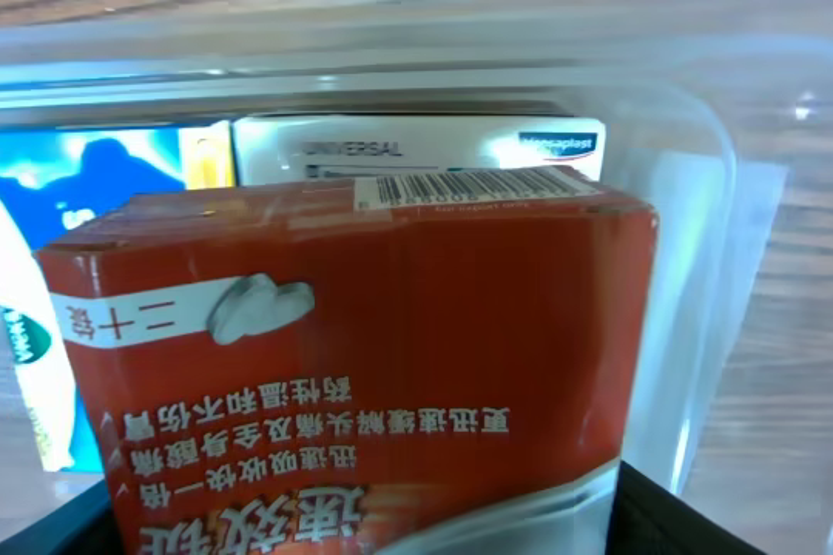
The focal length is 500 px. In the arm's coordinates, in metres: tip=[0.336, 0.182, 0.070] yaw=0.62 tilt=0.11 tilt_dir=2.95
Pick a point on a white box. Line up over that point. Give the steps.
White box: at (408, 142)
Spot straight below the gripper: (391, 295)
Gap right in the image: about 0.005 m
Gap up in the image: about 0.054 m
Image right, in the arm's axes = (cos(yaw), sin(yaw)) = (cos(0.62), sin(0.62)) = (0.814, 0.581)
Image up, in the arm's axes = (-sin(yaw), cos(yaw)) = (-0.581, 0.814)
Move = gap right * image right + gap up * image up = 0.005 * (0.814, 0.581) + 0.054 * (-0.581, 0.814) = (-0.027, 0.047) m
Goal = tip + move = (0.336, 0.182) + (-0.027, 0.047) = (0.309, 0.229) m
Length of the move = sqrt((-0.027)^2 + 0.047^2) = 0.054 m
Lined up already (within 0.02 m)? 0.054 >= 0.02, so no
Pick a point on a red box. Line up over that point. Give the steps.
Red box: at (363, 339)
Spot straight below the gripper: (391, 295)
Gap right in the image: about 0.002 m
Gap up in the image: about 0.038 m, after correcting for the viewing angle (in raw pixels, the point is below the landing spot)
Image right, in the arm's axes = (cos(yaw), sin(yaw)) = (cos(0.62), sin(0.62)) = (0.814, 0.581)
Image up, in the arm's axes = (-sin(yaw), cos(yaw)) = (-0.581, 0.814)
Move = gap right * image right + gap up * image up = 0.002 * (0.814, 0.581) + 0.038 * (-0.581, 0.814) = (-0.020, 0.032) m
Goal = tip + move = (0.336, 0.182) + (-0.020, 0.032) = (0.316, 0.214) m
Length of the move = sqrt((-0.020)^2 + 0.032^2) = 0.038 m
Lined up already (within 0.02 m)? 0.038 >= 0.02, so no
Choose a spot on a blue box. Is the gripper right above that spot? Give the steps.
Blue box: at (54, 202)
Spot straight below the gripper: (391, 295)
Gap right in the image: about -0.086 m
Gap up in the image: about 0.038 m
Image right, in the arm's axes = (cos(yaw), sin(yaw)) = (cos(0.62), sin(0.62)) = (0.814, 0.581)
Image up, in the arm's axes = (-sin(yaw), cos(yaw)) = (-0.581, 0.814)
Move = gap right * image right + gap up * image up = -0.086 * (0.814, 0.581) + 0.038 * (-0.581, 0.814) = (-0.092, -0.019) m
Goal = tip + move = (0.336, 0.182) + (-0.092, -0.019) = (0.244, 0.163) m
Length of the move = sqrt((-0.092)^2 + (-0.019)^2) = 0.094 m
Lined up (within 0.02 m)? 0.094 >= 0.02, so no
